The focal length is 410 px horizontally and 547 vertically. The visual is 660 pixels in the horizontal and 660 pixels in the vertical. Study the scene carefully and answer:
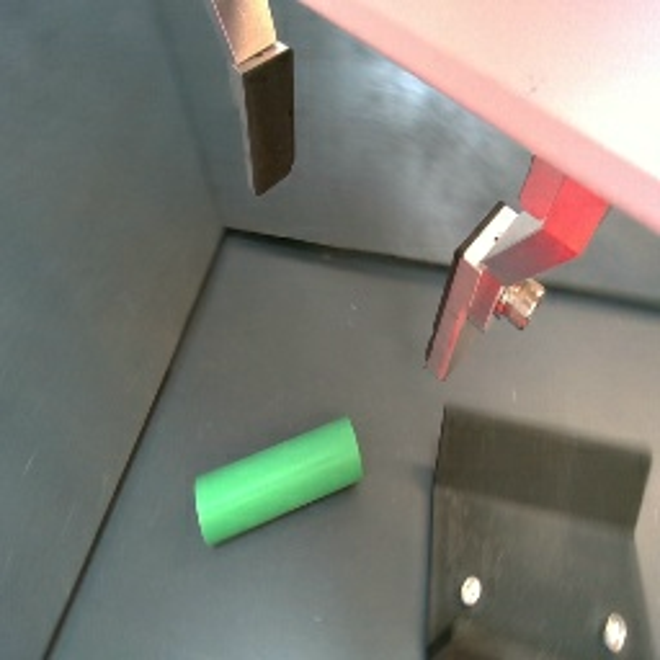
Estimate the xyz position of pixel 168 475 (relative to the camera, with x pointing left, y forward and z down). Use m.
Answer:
(0.106, 0.277, 0.074)

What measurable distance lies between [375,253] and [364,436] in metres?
0.130

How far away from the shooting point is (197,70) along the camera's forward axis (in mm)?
365

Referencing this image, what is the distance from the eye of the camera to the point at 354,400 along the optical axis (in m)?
0.299

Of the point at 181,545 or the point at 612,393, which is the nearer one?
the point at 181,545

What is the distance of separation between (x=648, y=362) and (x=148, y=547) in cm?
37.2

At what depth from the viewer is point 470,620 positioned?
8.81 inches

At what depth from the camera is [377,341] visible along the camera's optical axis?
32.3 centimetres

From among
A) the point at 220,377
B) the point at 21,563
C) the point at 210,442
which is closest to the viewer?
the point at 21,563

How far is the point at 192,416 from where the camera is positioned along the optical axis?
0.298m

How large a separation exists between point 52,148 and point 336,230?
0.716ft

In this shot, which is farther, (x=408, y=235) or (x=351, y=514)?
(x=408, y=235)

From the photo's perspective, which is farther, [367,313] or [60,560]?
[367,313]

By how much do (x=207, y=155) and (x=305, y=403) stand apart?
201mm

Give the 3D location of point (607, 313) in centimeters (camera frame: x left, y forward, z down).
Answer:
(-23.3, 32.6, -1.2)

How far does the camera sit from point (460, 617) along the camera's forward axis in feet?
0.738

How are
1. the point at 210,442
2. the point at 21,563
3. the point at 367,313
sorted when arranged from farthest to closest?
the point at 367,313
the point at 210,442
the point at 21,563

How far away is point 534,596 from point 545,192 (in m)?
0.203

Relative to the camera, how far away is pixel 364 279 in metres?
0.354

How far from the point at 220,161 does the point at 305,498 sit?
0.807 ft

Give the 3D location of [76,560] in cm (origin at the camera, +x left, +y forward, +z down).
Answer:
(15.0, 24.3, 10.4)

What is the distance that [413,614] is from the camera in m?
0.233

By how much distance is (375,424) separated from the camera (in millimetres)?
290
